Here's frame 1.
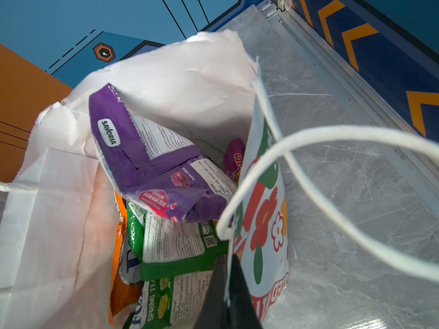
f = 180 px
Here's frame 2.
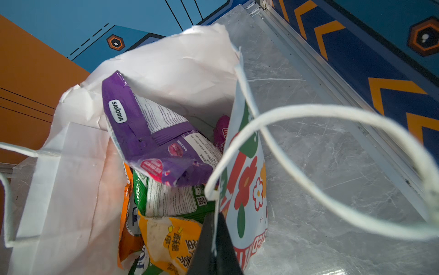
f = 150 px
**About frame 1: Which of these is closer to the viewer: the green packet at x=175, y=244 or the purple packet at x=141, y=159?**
The purple packet.

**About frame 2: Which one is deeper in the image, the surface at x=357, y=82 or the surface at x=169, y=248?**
The surface at x=357, y=82.

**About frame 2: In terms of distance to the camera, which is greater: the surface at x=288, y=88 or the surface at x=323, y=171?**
The surface at x=288, y=88.

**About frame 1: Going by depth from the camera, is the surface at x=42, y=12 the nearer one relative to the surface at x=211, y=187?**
No.

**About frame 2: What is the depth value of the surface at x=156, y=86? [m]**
0.158 metres.

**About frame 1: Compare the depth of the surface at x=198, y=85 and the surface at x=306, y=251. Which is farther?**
The surface at x=306, y=251.

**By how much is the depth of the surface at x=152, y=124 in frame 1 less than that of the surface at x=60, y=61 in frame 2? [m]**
0.298 metres.

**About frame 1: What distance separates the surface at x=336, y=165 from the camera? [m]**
0.298 metres.

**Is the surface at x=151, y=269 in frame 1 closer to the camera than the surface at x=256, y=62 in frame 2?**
Yes.

